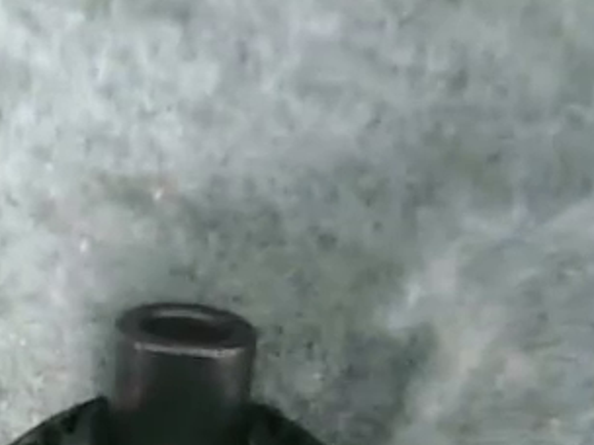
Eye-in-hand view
Give an estimate of the distance between the dark sleeve located at 180,385 and the spot at pixel 344,131. A rough figure will do. Tell me briefly. Answer: ~39 mm
Let me know whether the dark sleeve located at 180,385 is farther from the camera than 200 mm. Answer yes or no. Answer: No
How far does the camera sit from the spot at pixel 383,53? A rough figure will do. Tell me briefly. Answer: Estimated at 115 mm.
How far off is the spot at pixel 266,311 from whoever took this picture? A rough figure will do. Tell me briefly. Answer: Approximately 121 mm.
Check whether the distance from the camera to the spot at pixel 344,131 is below 50 mm. Answer yes or no. Answer: No
Checking: how far is the spot at pixel 147,73 from my camera right now? A rough figure will do. Tell me briefly. Answer: Roughly 113 mm.
